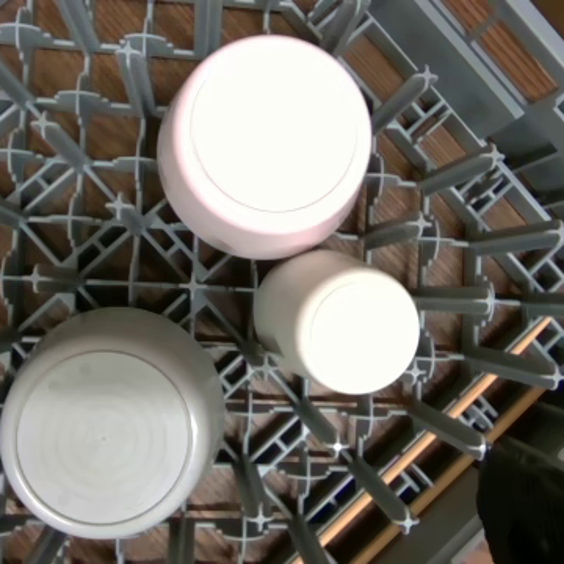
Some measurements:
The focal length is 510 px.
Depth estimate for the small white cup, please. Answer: The small white cup has a depth from the camera of 8.8 inches.
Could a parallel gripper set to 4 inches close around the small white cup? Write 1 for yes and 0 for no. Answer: 1
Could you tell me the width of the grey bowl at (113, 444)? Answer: The real width of the grey bowl at (113, 444) is roughly 3.9 inches.
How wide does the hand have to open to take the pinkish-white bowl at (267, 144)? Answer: Measured across, the pinkish-white bowl at (267, 144) comes to 3.9 inches.
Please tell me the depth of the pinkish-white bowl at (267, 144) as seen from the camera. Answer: The depth at the pinkish-white bowl at (267, 144) is 9.6 inches.
